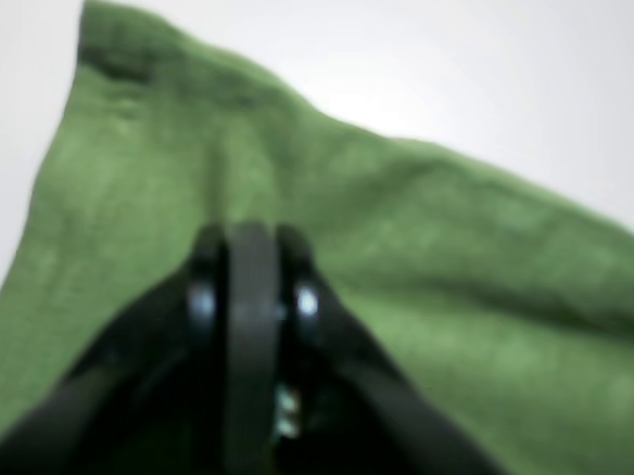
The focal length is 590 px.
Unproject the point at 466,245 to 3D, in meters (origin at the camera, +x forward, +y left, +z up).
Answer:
(0.140, -0.033, -0.002)

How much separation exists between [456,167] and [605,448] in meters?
0.069

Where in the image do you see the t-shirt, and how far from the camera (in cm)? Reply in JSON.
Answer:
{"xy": [507, 316], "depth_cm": 13.9}

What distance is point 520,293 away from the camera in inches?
5.49

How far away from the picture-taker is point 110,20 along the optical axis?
15.0 centimetres

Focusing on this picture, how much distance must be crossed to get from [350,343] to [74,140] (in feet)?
0.311

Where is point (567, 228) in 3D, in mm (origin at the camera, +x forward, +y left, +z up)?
(141, -55, 1)

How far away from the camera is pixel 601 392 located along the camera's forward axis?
13.4 centimetres

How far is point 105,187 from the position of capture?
0.463 feet

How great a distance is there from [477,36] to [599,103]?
33mm

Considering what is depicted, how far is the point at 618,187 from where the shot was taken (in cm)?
14.8

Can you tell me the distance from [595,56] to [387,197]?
0.061 metres

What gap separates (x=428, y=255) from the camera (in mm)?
140

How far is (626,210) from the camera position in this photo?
0.480 feet

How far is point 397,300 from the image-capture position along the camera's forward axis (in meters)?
0.138
